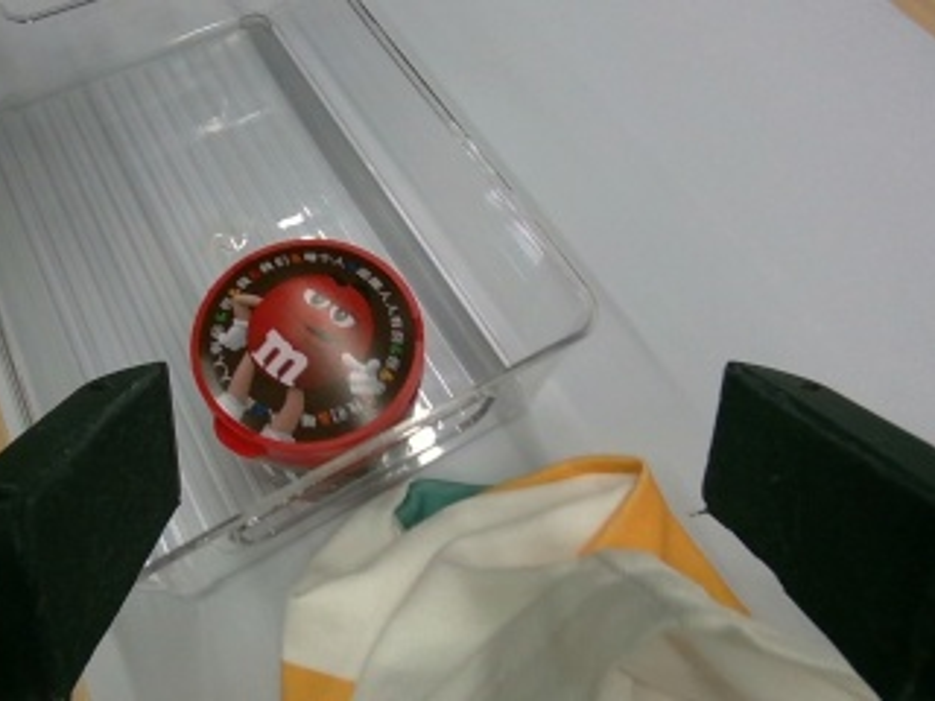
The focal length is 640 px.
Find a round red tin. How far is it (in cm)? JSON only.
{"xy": [308, 322], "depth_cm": 17.3}
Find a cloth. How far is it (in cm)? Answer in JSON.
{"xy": [544, 591], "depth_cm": 15.2}
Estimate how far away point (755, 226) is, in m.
0.289
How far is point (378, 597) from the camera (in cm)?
18.5
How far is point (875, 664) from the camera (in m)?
0.068
